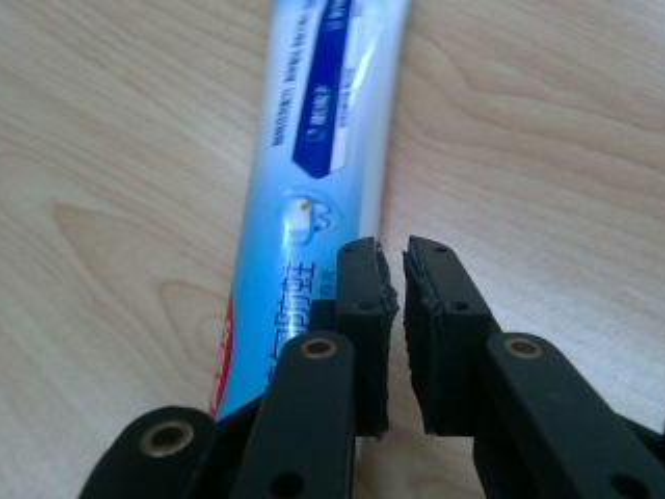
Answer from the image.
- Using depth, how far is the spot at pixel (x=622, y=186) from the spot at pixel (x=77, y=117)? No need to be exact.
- 203 mm
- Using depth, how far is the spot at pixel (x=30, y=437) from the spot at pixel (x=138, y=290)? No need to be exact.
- 54 mm
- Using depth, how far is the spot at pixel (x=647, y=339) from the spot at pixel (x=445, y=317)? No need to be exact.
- 85 mm
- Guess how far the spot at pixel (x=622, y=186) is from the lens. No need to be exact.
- 138 mm
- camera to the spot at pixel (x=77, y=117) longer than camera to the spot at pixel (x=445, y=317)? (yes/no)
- yes
